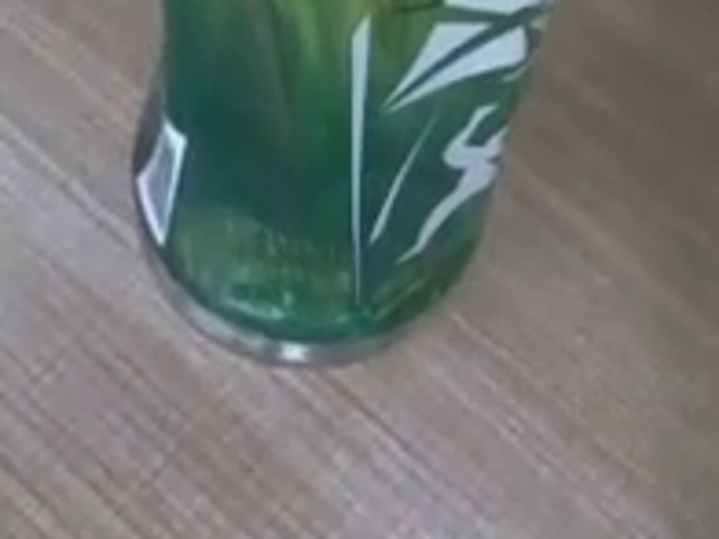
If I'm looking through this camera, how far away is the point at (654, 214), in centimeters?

27.8 centimeters.

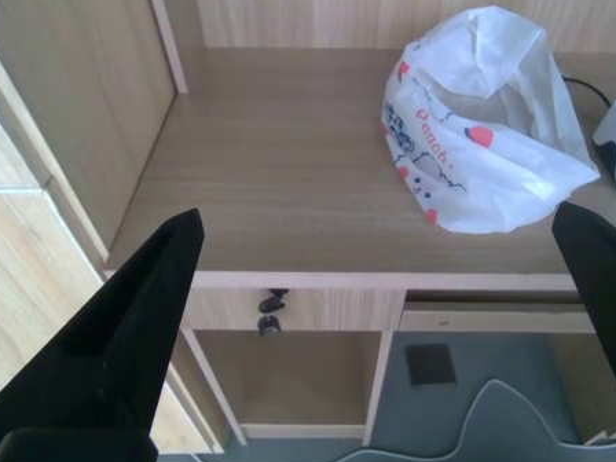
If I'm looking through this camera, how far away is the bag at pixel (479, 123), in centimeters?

46.4 centimeters.

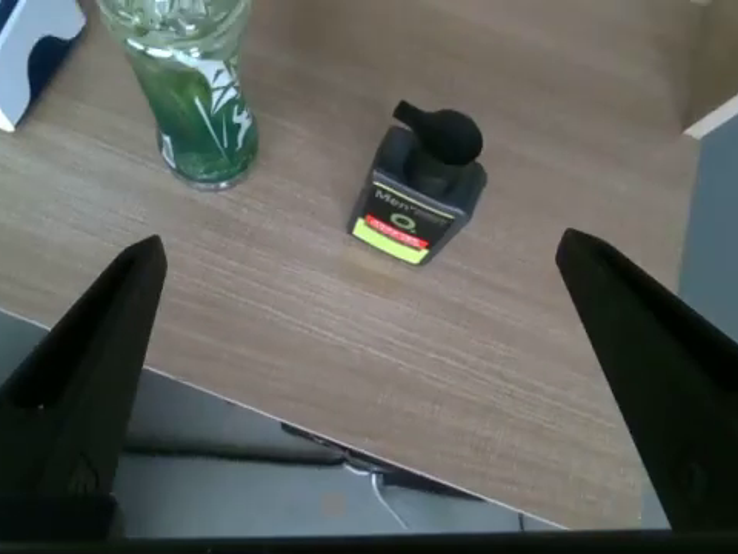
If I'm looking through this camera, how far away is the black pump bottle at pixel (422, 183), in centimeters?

30.2 centimeters.

